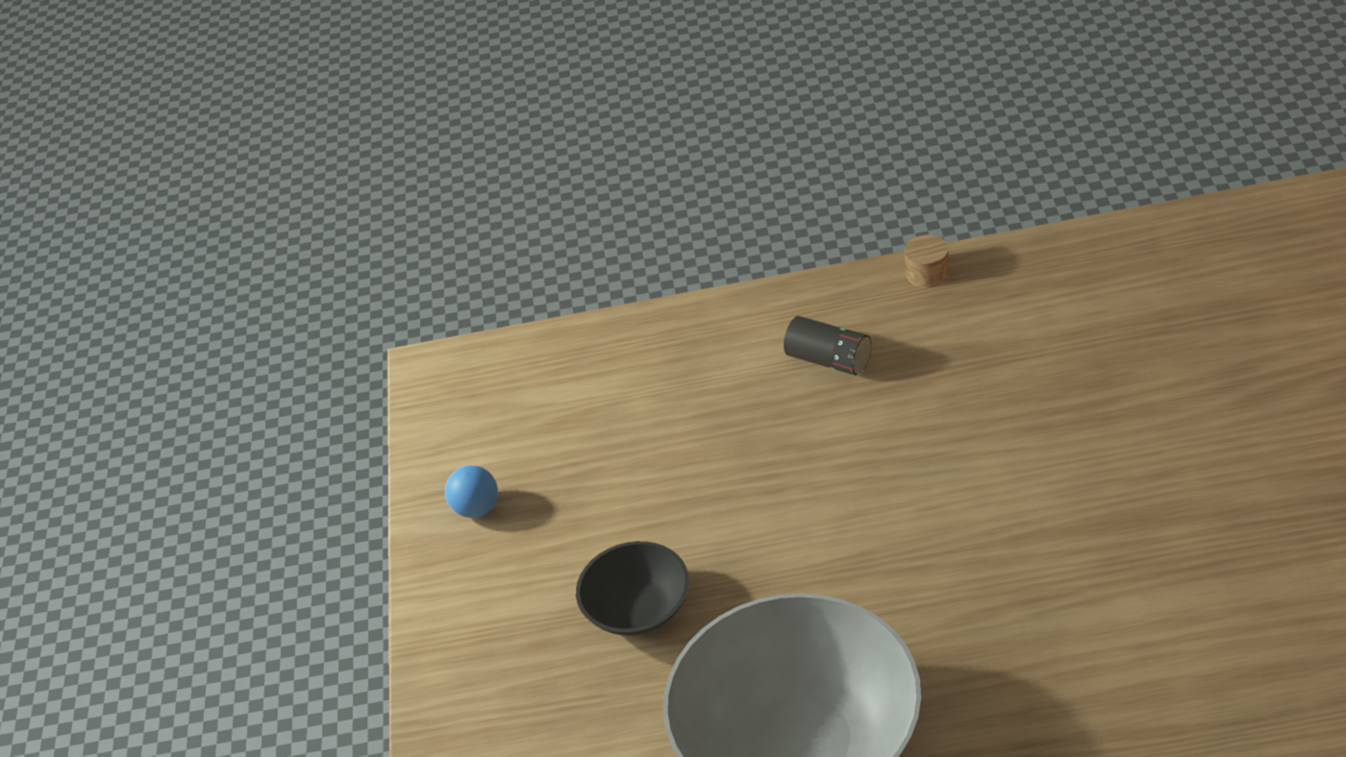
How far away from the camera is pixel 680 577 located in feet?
4.456

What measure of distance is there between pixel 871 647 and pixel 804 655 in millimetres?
50

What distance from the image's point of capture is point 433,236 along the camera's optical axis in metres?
3.022

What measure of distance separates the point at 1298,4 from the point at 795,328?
75.93 inches

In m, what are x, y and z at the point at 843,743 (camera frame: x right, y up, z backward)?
(0.112, -0.240, -1.258)

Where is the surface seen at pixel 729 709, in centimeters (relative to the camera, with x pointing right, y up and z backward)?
(3.8, -22.2, -128.3)

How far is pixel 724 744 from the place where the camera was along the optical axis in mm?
1266

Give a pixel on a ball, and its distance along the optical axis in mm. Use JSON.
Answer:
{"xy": [471, 491], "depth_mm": 1426}

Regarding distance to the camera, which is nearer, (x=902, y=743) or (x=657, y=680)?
(x=902, y=743)

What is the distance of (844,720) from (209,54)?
100.48 inches

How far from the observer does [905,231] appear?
9.381 feet

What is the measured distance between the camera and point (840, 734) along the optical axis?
4.143 feet

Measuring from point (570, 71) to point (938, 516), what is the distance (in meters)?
2.027

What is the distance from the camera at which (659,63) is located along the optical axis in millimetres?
3253

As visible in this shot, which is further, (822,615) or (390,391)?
(390,391)

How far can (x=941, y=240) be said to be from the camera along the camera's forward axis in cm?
155.2

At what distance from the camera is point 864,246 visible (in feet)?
9.353

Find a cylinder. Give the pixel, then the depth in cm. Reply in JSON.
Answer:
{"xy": [927, 260], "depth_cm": 153.8}
